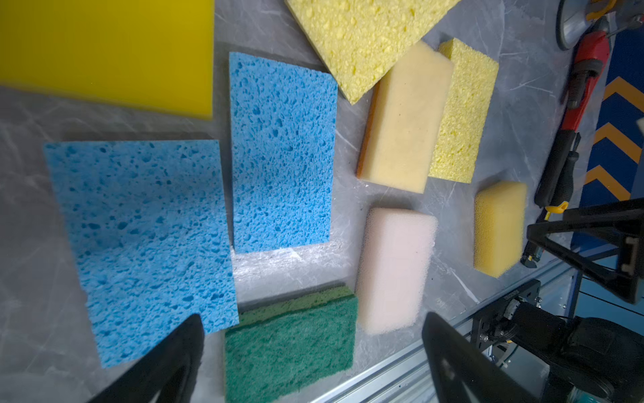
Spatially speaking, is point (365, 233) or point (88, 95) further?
point (365, 233)

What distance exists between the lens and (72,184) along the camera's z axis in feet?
0.364

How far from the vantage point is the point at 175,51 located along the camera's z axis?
0.363 feet

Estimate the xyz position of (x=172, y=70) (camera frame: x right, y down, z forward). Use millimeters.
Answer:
(-70, -59, 111)

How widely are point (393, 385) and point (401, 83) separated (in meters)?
0.336

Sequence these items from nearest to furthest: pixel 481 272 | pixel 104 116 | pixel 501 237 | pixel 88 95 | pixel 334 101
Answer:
pixel 88 95
pixel 104 116
pixel 334 101
pixel 501 237
pixel 481 272

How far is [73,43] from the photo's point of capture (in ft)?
0.313

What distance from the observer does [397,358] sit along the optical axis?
288 millimetres

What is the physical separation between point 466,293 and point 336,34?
0.365 meters

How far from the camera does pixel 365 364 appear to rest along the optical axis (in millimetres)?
260

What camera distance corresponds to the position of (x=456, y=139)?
0.772 feet

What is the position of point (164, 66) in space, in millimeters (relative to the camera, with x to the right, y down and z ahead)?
(-72, -60, 110)

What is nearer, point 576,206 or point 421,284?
point 421,284

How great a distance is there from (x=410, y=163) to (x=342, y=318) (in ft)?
0.475

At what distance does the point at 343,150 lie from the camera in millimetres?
194

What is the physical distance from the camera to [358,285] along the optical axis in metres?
0.225

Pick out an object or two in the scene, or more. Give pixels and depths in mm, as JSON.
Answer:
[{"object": "green sponge", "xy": [289, 348], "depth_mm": 182}]

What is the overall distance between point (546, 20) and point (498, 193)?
226 mm
